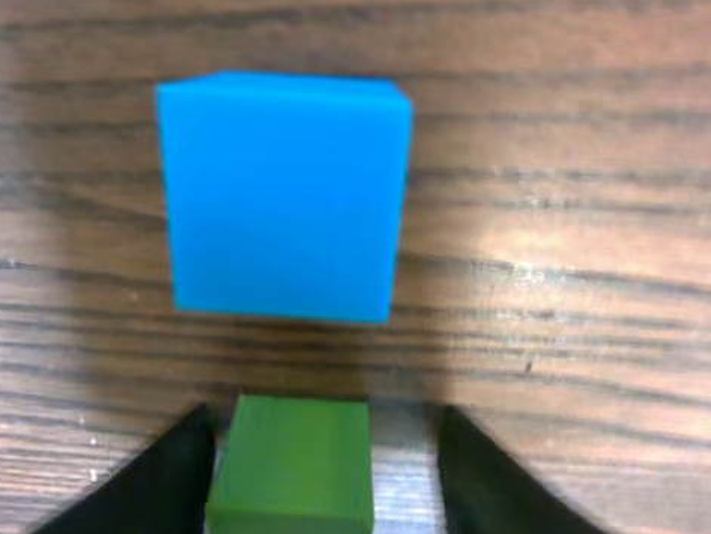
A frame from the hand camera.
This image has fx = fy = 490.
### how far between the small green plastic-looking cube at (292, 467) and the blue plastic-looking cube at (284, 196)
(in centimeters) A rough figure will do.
Close to 5 centimeters.

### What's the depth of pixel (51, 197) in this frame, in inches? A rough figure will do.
Roughly 3 inches.

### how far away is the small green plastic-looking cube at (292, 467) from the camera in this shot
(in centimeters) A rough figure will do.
Roughly 8 centimeters from the viewpoint.

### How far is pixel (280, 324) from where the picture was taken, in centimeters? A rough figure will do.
Depth: 9 centimeters.

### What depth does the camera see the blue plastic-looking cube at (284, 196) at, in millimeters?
That's 56 millimeters.

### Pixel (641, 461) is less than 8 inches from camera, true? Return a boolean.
true

